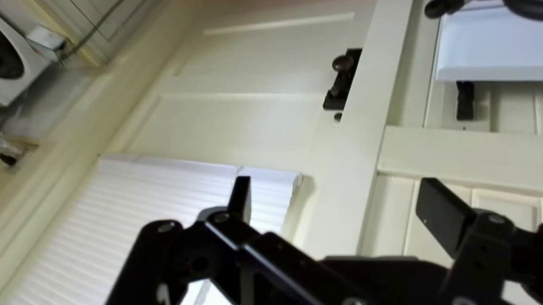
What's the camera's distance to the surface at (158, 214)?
827 millimeters

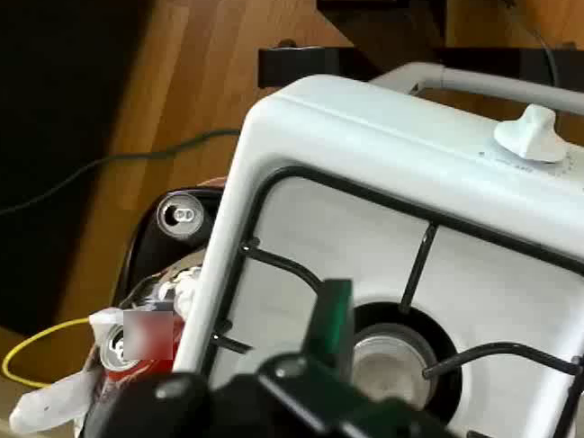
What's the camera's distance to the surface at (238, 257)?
429 millimeters

